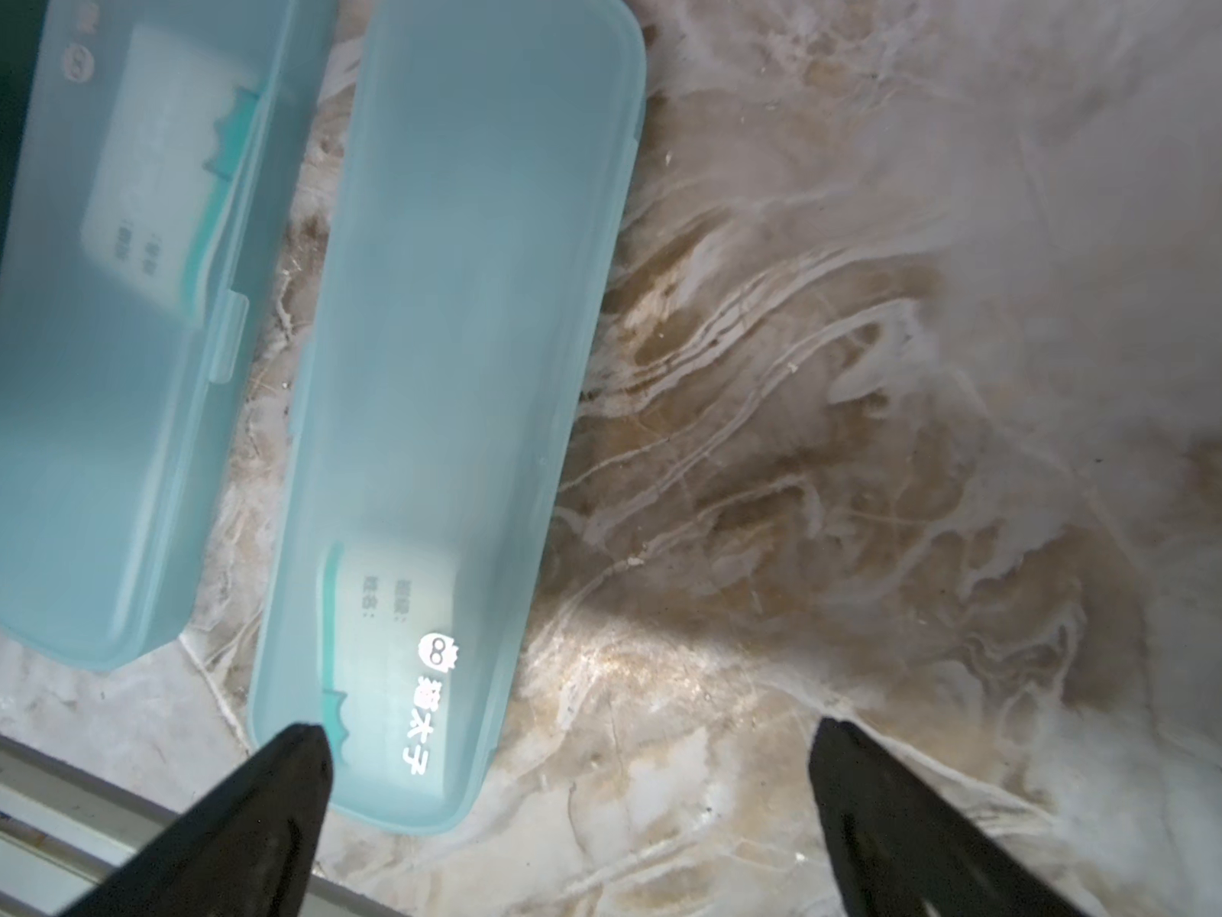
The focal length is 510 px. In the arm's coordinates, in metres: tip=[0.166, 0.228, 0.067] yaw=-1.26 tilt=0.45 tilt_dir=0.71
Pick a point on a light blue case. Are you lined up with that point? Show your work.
Light blue case: at (174, 87)
Going straight down, the gripper lands at: (612, 632)
Offset right in the picture: about -0.119 m
Offset up in the picture: about 0.141 m
Picture right, in the arm's axes = (cos(yaw), sin(yaw)) = (cos(-1.26), sin(-1.26)) = (0.306, -0.952)
Picture up, in the arm's axes = (-sin(yaw), cos(yaw)) = (0.952, 0.306)
Move = offset right * picture right + offset up * picture up = -0.119 * (0.306, -0.952) + 0.141 * (0.952, 0.306) = (0.098, 0.156) m
Goal = tip + move = (0.166, 0.228) + (0.098, 0.156) = (0.264, 0.384) m
Length of the move = sqrt(0.098^2 + 0.156^2) = 0.184 m
Lined up (within 0.02 m)? 0.184 >= 0.02, so no
